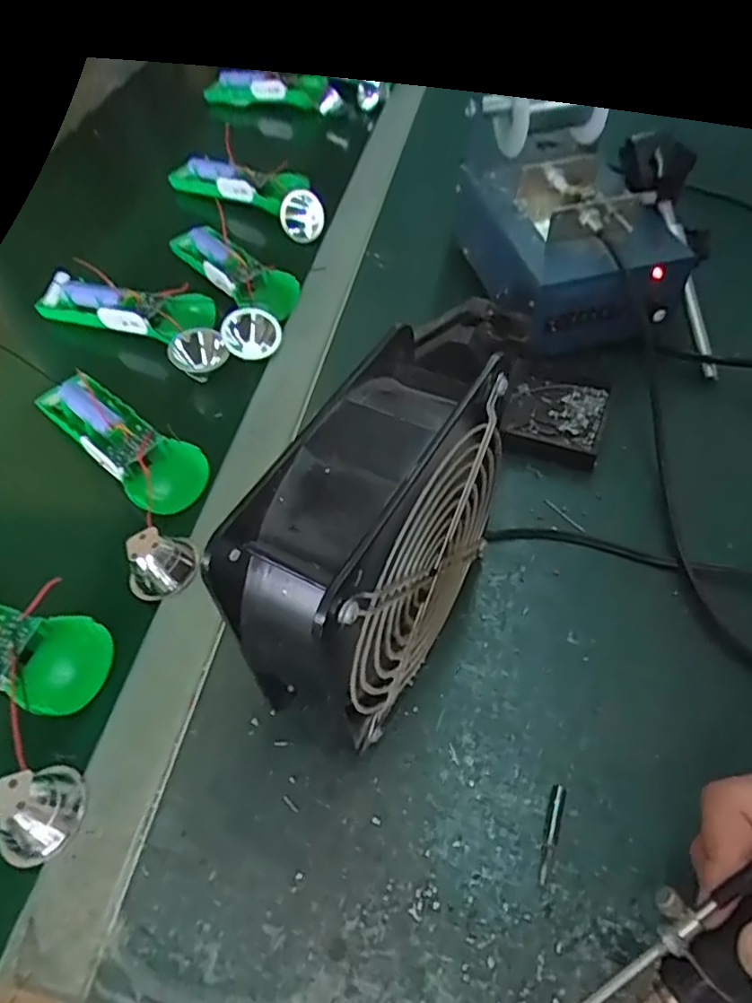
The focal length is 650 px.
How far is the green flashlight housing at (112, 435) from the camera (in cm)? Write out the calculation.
Endpoints: (68, 378), (194, 504)
True size ~ 11.9 cm
Size in the image = sqrt((194 - 68)**2 + (504 - 378)**2) = 178 px
Depth = focal length * true size / size in the image = 650 * 11.9 / 178 = 43.5 cm
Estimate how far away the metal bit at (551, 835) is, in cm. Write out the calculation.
Endpoints: (560, 784), (541, 886)
True size ~ 4.6 cm
Size in the image = sqrt((560 - 541)**2 + (886 - 784)**2) = 104 px
Depth = focal length * true size / size in the image = 650 * 4.6 / 104 = 28.7 cm
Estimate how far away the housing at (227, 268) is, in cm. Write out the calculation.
Endpoints: (173, 237), (294, 308)
True size ~ 11.1 cm
Size in the image = sqrt((294 - 173)**2 + (308 - 237)**2) = 140 px
Depth = focal length * true size / size in the image = 650 * 11.1 / 140 = 51.5 cm
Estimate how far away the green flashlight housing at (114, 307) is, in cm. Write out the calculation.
Endpoints: (41, 297), (215, 324)
True size ~ 13.5 cm
Size in the image = sqrt((215 - 41)**2 + (324 - 297)**2) = 176 px
Depth = focal length * true size / size in the image = 650 * 13.5 / 176 = 49.9 cm
